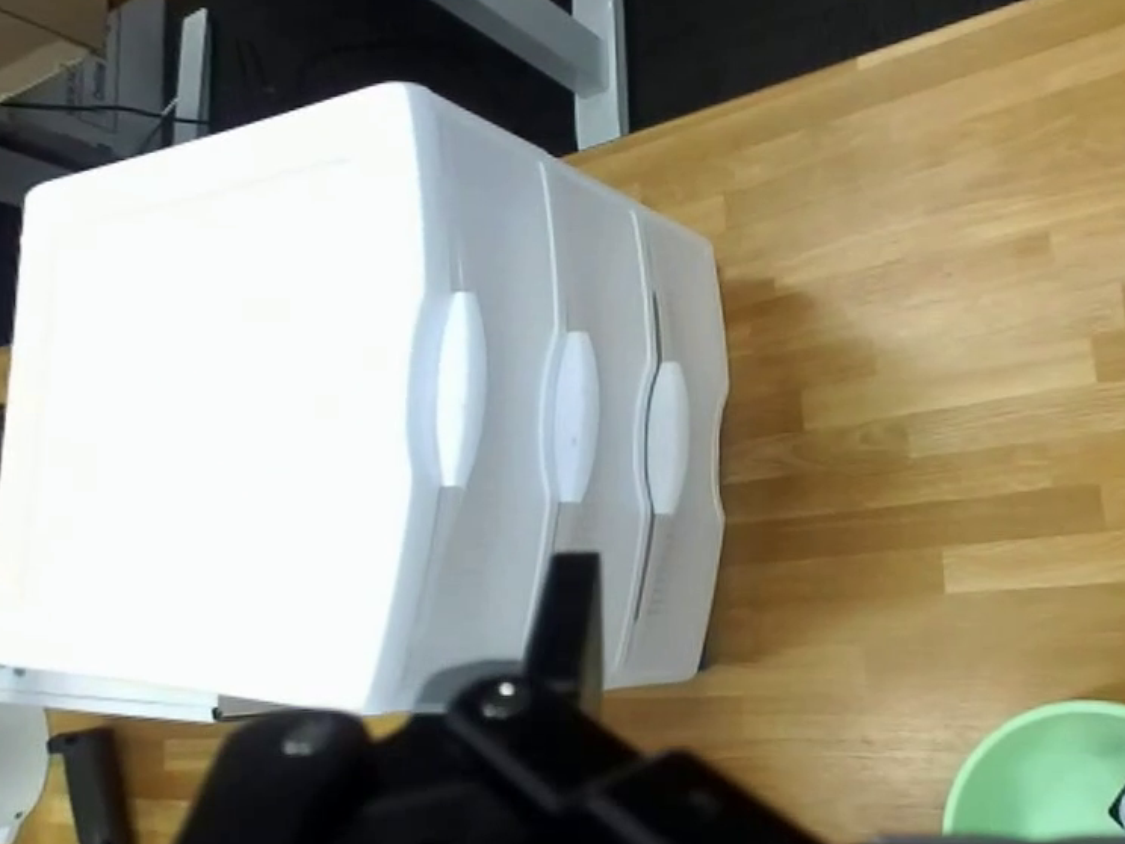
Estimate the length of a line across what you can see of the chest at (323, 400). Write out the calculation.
Actual span ≈ 41.8 cm
Edges: (8, 400), (726, 400)
Span in the image = 726 − 8 = 718 px
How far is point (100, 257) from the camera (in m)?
0.618
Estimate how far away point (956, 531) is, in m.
0.631
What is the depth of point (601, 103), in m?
1.697
